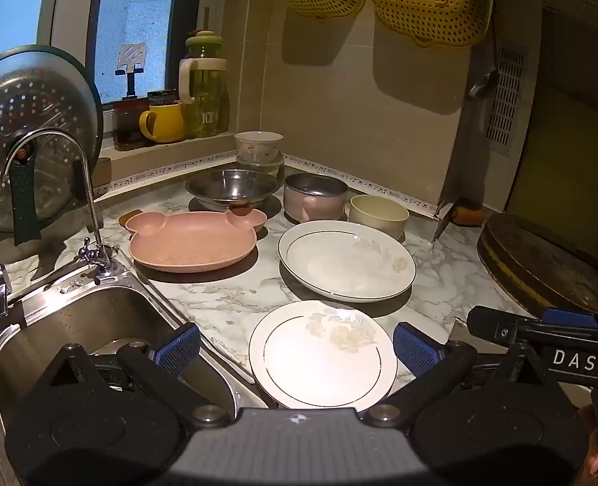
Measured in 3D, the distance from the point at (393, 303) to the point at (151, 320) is 334 mm.
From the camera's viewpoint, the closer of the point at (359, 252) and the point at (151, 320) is the point at (151, 320).
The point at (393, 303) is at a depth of 381 mm.
